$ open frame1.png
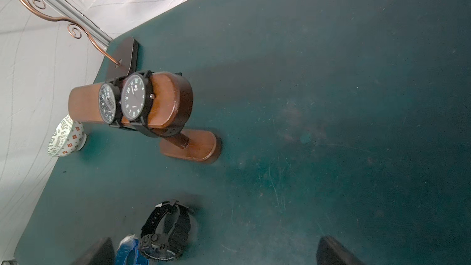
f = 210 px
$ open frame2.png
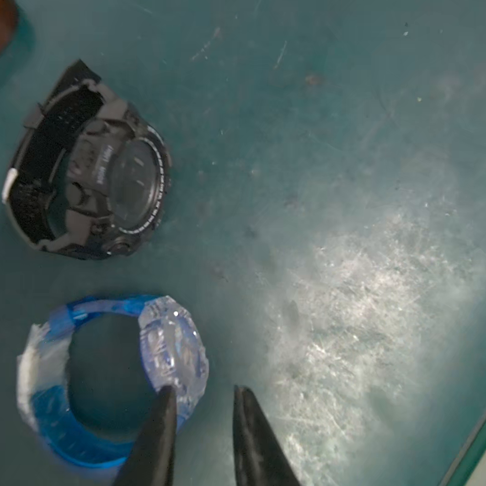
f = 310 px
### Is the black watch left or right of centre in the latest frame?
left

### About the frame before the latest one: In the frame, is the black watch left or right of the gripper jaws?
left

